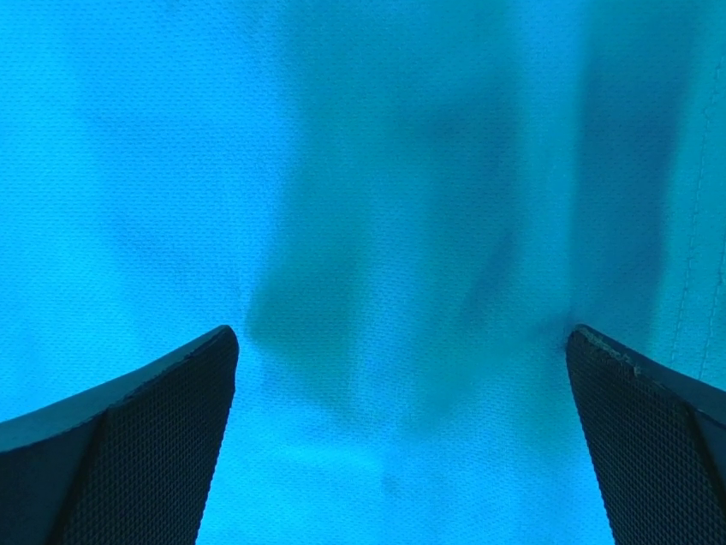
Between the spot at pixel (471, 515) and the spot at pixel (667, 30), the one that lies farther from the camera is the spot at pixel (471, 515).
Measured from the camera, the cloth located at (252, 155) is 149 mm away.
The 3D distance between the spot at pixel (471, 515) and the cloth located at (252, 155) comes to 129 mm.
The spot at pixel (487, 97) is at a depth of 133 mm.
Looking through the camera, the spot at pixel (426, 380) is about 162 mm away.
In this image, the depth of the spot at pixel (428, 470) is roughly 172 mm.
